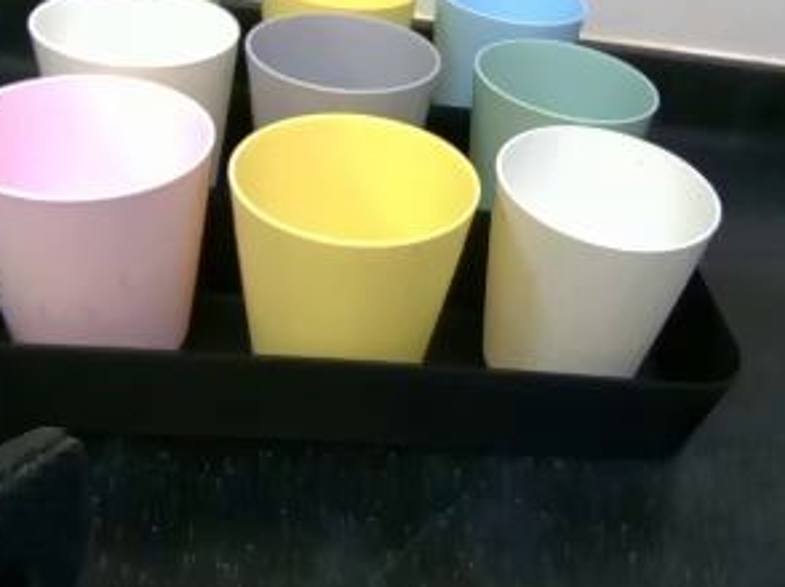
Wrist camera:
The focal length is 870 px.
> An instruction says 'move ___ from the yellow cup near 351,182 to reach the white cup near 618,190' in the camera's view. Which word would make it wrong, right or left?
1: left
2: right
1
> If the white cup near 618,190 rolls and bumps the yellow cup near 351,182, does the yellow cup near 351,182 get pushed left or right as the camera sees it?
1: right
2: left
2
